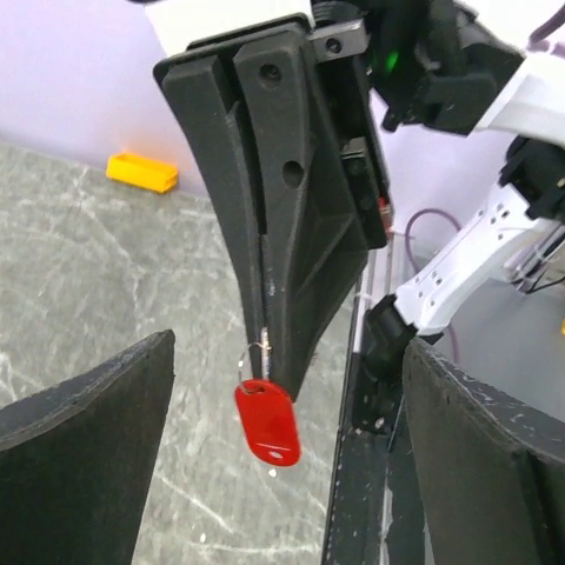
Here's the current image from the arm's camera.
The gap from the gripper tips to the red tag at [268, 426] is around 57 mm.
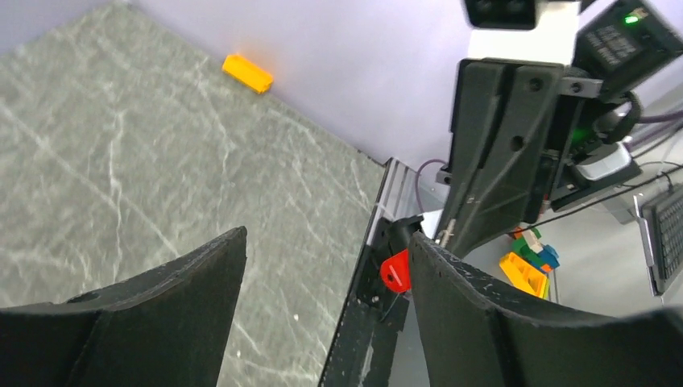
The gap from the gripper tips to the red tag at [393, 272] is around 85 mm.
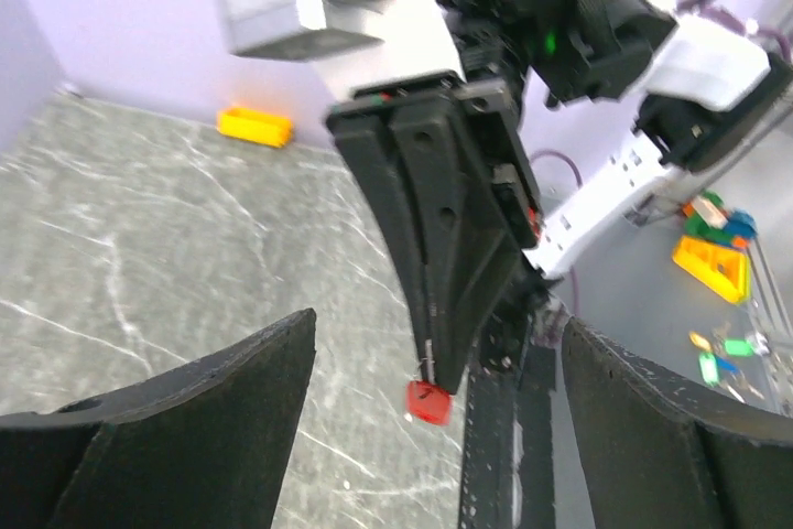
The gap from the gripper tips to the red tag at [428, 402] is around 87 mm.
